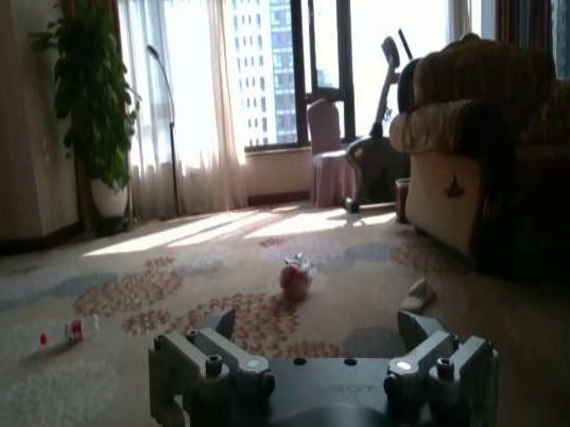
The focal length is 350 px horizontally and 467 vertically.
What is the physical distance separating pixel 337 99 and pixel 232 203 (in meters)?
1.605

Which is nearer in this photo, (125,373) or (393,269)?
(125,373)

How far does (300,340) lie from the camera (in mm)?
1312

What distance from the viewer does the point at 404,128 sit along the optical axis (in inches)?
86.65

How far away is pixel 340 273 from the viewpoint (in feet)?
6.205

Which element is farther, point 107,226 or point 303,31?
point 303,31

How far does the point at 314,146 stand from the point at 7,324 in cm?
304.5

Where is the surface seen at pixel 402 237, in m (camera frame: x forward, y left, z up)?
(2.386, -0.824, -0.127)

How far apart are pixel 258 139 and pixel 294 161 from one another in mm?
490

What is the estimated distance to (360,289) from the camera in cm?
169.0

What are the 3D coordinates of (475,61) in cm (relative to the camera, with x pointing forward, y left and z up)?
(217.0, -123.1, 73.8)

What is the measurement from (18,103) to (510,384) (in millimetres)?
3652

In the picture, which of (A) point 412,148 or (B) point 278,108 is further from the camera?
(B) point 278,108

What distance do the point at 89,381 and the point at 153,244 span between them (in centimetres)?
170.6

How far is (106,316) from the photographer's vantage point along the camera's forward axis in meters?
1.693

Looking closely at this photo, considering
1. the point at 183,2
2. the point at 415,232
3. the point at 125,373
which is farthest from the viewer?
the point at 183,2

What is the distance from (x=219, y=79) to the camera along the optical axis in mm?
3963

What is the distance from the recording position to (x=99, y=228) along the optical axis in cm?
339.1

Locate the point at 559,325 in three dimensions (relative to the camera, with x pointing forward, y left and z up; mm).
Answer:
(1217, -1002, -307)

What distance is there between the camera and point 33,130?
10.005 ft

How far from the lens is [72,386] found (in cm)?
121.0

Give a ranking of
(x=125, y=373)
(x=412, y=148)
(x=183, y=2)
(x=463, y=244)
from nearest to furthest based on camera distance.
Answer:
1. (x=125, y=373)
2. (x=463, y=244)
3. (x=412, y=148)
4. (x=183, y=2)

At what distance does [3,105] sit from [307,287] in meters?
2.906
